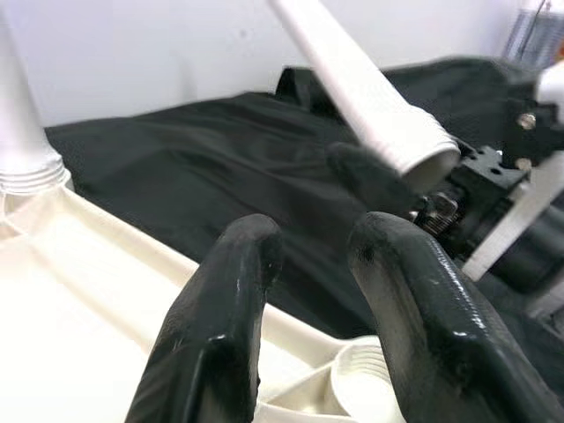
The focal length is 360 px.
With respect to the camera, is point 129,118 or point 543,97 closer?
point 543,97

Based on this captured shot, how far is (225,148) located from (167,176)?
95 mm

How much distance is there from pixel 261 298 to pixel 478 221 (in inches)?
5.72

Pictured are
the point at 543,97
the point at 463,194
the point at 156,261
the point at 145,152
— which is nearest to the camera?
the point at 543,97

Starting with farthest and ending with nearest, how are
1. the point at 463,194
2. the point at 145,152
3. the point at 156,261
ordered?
the point at 145,152
the point at 156,261
the point at 463,194

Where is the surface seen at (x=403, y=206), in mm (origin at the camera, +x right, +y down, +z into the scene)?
(59, -2, 183)

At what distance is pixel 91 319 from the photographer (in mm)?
211

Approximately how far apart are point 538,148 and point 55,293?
27.1 cm

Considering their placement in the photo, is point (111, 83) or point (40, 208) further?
point (111, 83)

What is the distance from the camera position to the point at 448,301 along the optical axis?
5.9cm

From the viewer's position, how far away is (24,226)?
25.9 cm

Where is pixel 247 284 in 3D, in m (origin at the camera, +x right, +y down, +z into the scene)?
(-0.007, 0.014, 0.066)

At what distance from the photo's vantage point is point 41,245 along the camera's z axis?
0.825ft

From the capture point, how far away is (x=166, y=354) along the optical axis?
58 millimetres

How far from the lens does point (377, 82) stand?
0.22 m

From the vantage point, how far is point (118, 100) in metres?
0.49

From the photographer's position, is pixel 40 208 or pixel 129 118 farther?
pixel 129 118

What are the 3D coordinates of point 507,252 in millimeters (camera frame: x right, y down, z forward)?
(107, 21, 174)

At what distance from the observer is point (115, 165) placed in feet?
1.23

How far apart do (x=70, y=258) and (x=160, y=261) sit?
64 millimetres

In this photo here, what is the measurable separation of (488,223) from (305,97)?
469mm

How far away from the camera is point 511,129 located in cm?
15.3

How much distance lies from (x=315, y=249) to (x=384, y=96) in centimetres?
13.7
